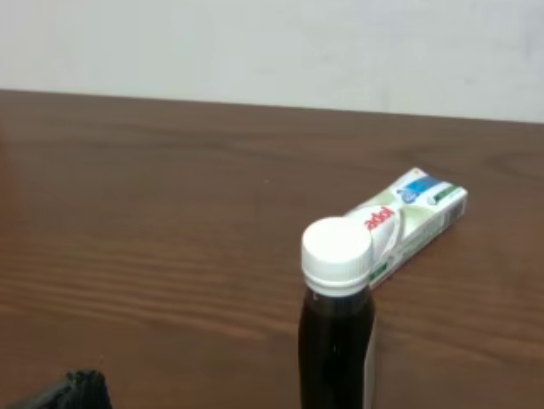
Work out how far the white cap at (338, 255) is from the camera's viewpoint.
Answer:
~22.5 cm
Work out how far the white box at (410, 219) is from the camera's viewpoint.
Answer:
~38.5 cm
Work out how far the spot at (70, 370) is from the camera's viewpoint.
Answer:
~33.0 cm
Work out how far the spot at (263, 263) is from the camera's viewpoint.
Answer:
~39.7 cm
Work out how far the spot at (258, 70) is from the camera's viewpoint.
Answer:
~62.5 cm
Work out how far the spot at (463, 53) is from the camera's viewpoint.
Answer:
~54.9 cm
